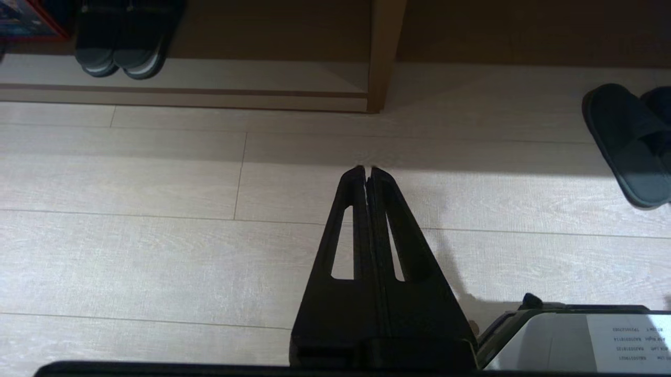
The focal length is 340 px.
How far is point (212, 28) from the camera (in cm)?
72.8
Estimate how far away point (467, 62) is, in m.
0.773
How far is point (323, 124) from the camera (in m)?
0.737
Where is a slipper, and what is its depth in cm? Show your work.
Pixel: (152, 14)
Edges: (124, 26), (169, 43)
Apparent size = sqrt((169 - 124)^2 + (43 - 26)^2) = 48 px
Real size: about 9.3 cm
Distance from the camera = focal length * real size / apparent size = 340 * 9.3 / 48 = 65.9 cm
